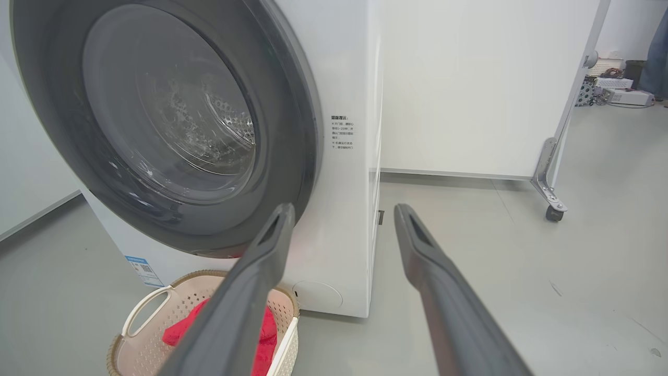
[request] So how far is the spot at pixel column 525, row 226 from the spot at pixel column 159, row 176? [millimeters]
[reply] 1020 mm
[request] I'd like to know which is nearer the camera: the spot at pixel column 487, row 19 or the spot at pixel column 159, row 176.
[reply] the spot at pixel column 159, row 176
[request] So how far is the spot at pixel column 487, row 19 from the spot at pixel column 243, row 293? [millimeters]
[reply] 976 mm
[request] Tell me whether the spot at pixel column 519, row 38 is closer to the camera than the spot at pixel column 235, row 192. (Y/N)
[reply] N
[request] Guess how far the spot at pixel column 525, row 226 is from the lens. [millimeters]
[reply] 817 mm
